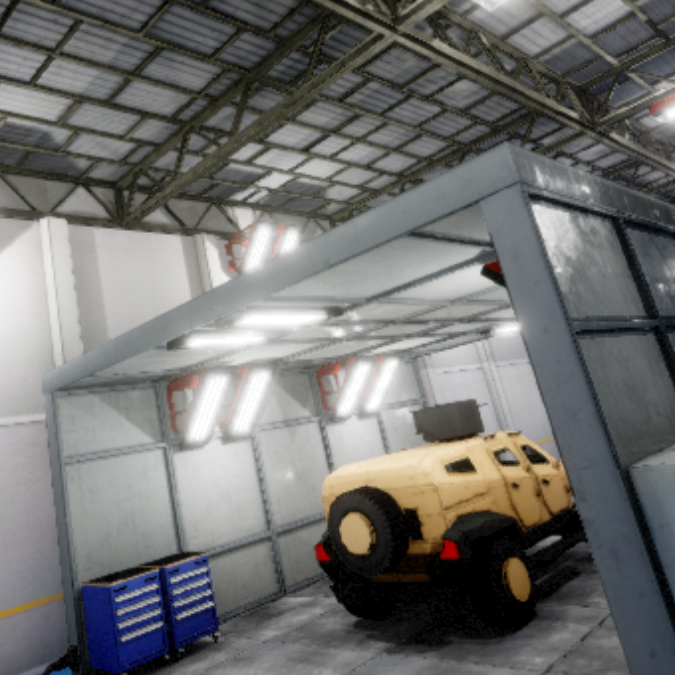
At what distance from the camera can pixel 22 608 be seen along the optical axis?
33.7 feet

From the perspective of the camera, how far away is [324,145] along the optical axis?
48.0 feet

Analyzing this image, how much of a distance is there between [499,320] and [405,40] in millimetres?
5795

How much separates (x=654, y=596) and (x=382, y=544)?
4142 mm

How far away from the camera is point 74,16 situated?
8147 millimetres

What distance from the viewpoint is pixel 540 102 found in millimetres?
12505

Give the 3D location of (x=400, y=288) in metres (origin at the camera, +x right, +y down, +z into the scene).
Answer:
(0.68, -0.62, 7.71)

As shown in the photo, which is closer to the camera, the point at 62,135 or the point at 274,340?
the point at 274,340

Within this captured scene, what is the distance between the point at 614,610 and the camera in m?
4.53

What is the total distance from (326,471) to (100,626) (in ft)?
19.3

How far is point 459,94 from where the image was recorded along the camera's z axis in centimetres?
1383

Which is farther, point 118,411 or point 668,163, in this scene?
point 668,163

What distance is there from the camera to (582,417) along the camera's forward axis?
457cm

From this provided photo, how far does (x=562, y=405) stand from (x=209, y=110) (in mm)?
9186

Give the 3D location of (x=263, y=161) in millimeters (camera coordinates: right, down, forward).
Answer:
(-1823, -4225, 14632)

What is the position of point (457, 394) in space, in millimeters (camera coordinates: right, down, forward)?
(3738, 1695, 22219)

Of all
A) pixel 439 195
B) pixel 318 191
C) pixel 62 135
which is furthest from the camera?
pixel 318 191

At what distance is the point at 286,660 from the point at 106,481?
3.70 metres

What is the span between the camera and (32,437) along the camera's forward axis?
1098cm

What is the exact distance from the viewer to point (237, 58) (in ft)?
33.9

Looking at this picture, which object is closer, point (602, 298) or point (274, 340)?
point (602, 298)

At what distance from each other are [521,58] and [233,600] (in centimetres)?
1137

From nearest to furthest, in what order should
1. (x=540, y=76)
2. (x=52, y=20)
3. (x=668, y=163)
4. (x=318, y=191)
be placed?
1. (x=52, y=20)
2. (x=540, y=76)
3. (x=318, y=191)
4. (x=668, y=163)
